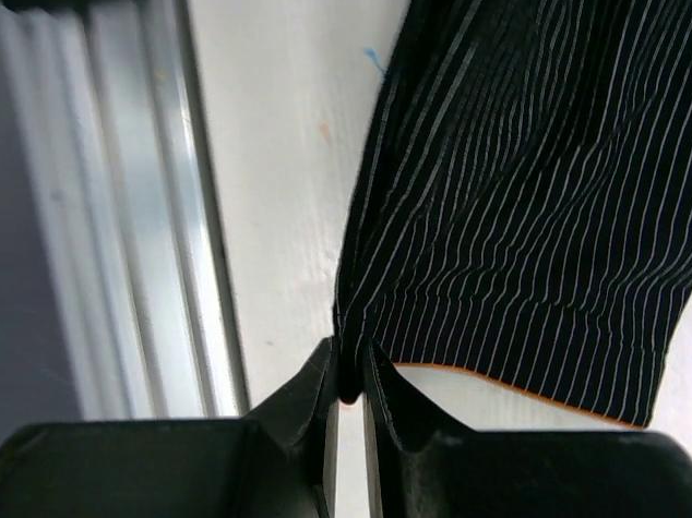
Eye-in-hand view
Now find how far the rail @ (138, 216) is from the striped cloth @ (521, 216).
A. 113 mm B. 280 mm C. 178 mm D. 72 mm
C. 178 mm
Now find how far the spot at (475, 192) is from the spot at (94, 413).
A. 41 mm B. 73 mm C. 129 mm D. 229 mm
D. 229 mm
Now find how far the spot at (106, 380) is from the spot at (540, 129).
A. 60 mm B. 244 mm C. 153 mm D. 96 mm
B. 244 mm
